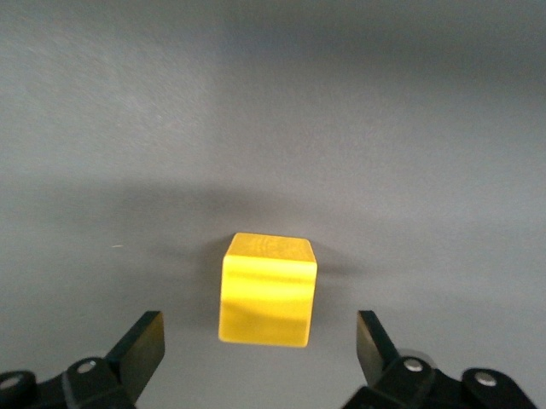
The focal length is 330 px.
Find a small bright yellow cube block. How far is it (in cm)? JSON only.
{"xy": [268, 270], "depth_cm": 17.1}
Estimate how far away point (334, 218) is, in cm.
21.8
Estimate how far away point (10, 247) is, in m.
0.22
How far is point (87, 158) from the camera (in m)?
0.21
